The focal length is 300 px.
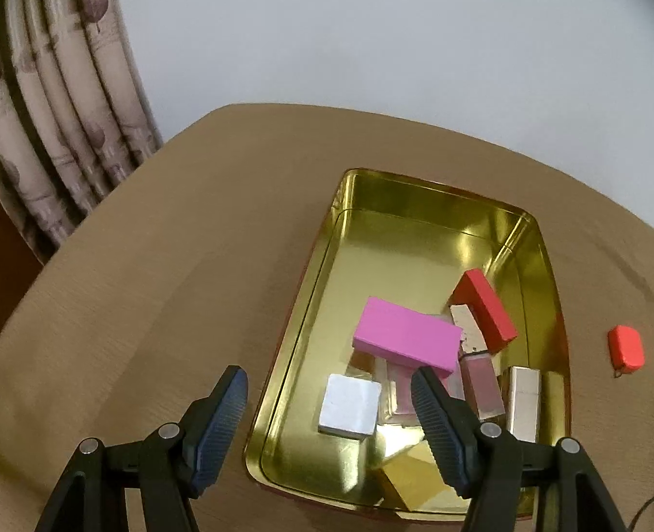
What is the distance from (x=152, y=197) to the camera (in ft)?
1.011

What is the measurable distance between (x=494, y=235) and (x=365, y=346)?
17.0 centimetres

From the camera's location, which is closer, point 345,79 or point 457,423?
point 457,423

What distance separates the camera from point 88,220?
29.8 cm

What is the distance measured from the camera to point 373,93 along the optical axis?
407mm

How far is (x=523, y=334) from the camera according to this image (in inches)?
7.28

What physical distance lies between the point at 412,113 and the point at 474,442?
0.457 m

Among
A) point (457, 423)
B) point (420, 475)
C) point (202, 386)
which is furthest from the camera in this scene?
point (202, 386)

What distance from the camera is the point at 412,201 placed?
242 mm

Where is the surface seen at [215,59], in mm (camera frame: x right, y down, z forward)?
(-208, -396, 440)

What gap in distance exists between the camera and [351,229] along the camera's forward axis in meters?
0.251

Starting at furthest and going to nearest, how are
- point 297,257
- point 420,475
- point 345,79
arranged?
point 345,79, point 297,257, point 420,475

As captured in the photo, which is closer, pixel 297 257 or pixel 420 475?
pixel 420 475

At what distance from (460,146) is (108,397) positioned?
0.473 metres

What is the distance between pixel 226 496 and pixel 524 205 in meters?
0.381

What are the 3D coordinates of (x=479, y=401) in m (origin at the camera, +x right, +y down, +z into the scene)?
(0.088, 0.075, 0.142)

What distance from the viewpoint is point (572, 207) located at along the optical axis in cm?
28.9

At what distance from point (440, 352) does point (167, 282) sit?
8.30 inches

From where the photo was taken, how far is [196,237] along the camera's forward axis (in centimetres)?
25.6

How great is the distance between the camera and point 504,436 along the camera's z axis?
0.061 meters

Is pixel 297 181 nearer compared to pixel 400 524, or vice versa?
pixel 400 524

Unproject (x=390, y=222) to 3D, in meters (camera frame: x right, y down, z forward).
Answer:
(0.055, -0.039, 0.257)

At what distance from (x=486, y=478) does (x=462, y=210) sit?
22.2 centimetres
